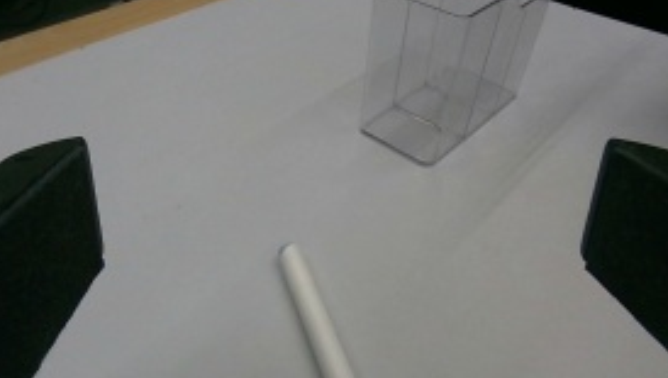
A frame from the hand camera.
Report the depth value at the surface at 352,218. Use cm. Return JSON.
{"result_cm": 30.4}

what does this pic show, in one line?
Two dark gripper fingers frame a white tabletop with a transparent container and a white pen-like stick on it.

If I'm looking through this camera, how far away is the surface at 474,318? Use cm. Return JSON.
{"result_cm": 25.7}

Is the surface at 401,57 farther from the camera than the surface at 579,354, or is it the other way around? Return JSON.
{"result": "surface at 401,57"}

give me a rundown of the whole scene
A wrist or gripper camera looks down at a white surface, with a dark gripper finger at each side of the frame. A clear plastic container stands toward the back, and a slim white pen-like stick lies in front of it, running off the bottom edge. A strip of light wood shows at the top left.

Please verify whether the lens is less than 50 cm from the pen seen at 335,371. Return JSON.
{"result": true}

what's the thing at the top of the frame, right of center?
It's a clear, see-through plastic container.

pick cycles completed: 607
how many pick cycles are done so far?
607 pick cycles have been completed.

